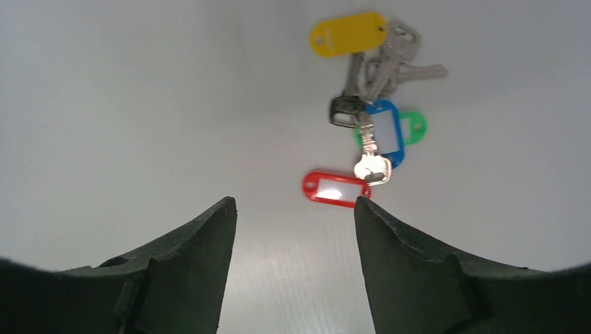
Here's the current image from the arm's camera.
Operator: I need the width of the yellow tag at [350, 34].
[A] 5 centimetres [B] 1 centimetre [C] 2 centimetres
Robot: C
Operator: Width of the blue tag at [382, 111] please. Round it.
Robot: 2 centimetres
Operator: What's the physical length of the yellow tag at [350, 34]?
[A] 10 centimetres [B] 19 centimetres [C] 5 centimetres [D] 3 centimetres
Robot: C
